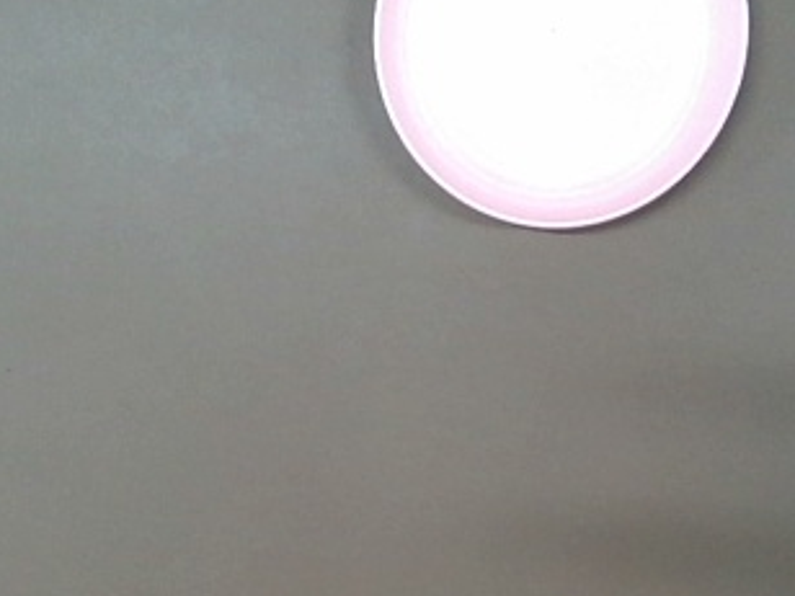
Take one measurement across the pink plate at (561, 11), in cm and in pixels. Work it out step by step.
True size ≈ 19.8 cm
Edges: (375, 32), (747, 32)
Size in the image = 747 - 375 = 372 px
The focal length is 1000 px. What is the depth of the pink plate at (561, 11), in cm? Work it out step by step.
Distance from the camera = focal length × true size / size in the image = 1000 × 19.8 / 372 = 53.2 cm
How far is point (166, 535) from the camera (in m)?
0.63
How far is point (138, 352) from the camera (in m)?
0.61
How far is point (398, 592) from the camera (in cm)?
63.0
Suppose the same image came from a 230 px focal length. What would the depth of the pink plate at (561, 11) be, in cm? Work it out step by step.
Distance from the camera = focal length × true size / size in the image = 230 × 19.8 / 372 = 12.2 cm
